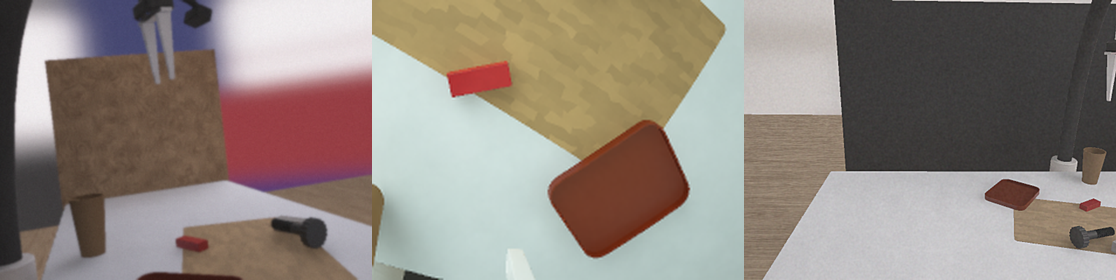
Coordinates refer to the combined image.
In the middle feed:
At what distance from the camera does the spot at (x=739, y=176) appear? 514 mm.
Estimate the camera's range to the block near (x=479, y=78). 382 mm.
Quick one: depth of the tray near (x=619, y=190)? 472 mm.
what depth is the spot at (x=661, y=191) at 486 mm.
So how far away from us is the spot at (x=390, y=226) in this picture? 431 mm.
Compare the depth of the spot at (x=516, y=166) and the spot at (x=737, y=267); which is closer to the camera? The spot at (x=516, y=166).
